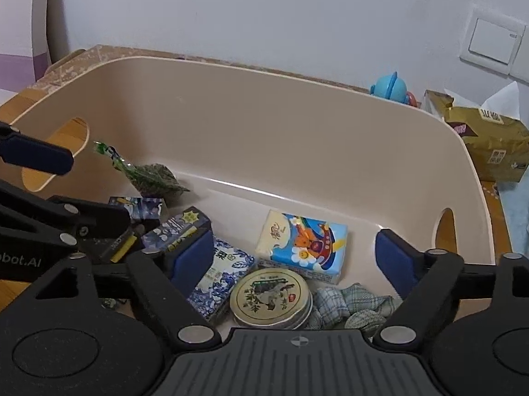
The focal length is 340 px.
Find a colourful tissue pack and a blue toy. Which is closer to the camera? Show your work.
Colourful tissue pack: at (305, 244), depth ≈ 25.0 cm
Blue toy: at (390, 88), depth ≈ 41.3 cm
Depths: 25.0 < 41.3
Closer to the camera: colourful tissue pack
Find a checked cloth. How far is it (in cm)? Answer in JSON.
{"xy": [355, 306], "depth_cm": 21.4}
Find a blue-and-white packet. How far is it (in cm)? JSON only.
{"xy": [222, 285], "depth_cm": 21.4}
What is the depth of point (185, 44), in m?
0.565
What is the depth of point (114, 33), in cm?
58.4
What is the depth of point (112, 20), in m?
0.568
